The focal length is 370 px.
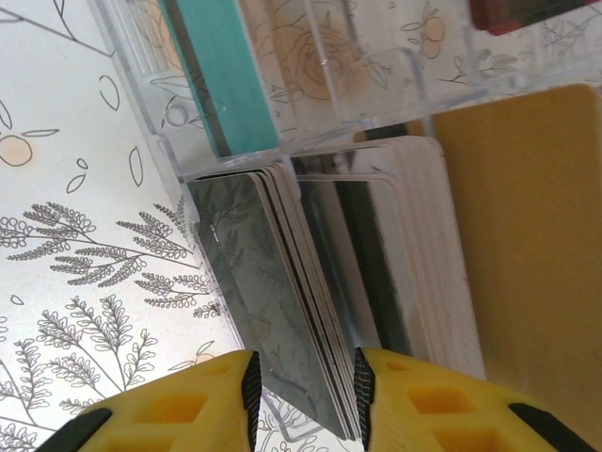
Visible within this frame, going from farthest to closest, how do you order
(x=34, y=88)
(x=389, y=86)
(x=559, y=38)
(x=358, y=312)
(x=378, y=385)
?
(x=559, y=38) → (x=389, y=86) → (x=34, y=88) → (x=358, y=312) → (x=378, y=385)

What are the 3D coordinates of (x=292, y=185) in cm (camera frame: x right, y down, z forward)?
(-0.3, -1.0, 8.8)

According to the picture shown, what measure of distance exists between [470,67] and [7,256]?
19.3 cm

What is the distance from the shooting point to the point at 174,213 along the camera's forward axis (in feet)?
0.433

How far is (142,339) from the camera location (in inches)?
5.37

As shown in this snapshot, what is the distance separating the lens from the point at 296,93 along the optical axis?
139 mm

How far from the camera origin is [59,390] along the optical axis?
0.426 feet

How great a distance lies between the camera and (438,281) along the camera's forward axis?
8.0 centimetres

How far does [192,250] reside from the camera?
13.6 centimetres

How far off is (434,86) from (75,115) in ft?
0.452

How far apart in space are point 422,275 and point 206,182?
7.0 cm

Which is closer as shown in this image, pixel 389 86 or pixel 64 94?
pixel 64 94

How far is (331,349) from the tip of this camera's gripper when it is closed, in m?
0.007

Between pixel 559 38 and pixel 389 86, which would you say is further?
pixel 559 38

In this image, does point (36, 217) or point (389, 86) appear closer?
point (36, 217)

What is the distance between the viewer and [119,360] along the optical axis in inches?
5.31

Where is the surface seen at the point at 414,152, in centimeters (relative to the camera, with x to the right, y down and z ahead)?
(2.2, -1.4, 7.2)

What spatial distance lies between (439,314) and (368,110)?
9.5 centimetres

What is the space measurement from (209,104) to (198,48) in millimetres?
18

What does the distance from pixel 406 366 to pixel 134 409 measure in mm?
53

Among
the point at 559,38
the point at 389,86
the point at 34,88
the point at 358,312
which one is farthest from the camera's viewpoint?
the point at 559,38

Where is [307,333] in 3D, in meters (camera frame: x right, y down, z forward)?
(0.001, 0.028, 0.095)

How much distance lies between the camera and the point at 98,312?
13.0 cm

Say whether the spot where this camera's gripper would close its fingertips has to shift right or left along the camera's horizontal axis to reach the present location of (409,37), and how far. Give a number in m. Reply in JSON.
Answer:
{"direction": "right", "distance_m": 0.042}

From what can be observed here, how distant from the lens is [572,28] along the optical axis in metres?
0.176

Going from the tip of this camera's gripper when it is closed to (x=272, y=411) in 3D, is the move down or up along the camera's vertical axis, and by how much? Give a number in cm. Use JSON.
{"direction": "down", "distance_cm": 4.5}

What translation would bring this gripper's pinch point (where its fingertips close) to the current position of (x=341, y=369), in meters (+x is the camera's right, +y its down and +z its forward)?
(0.009, 0.003, 0.004)
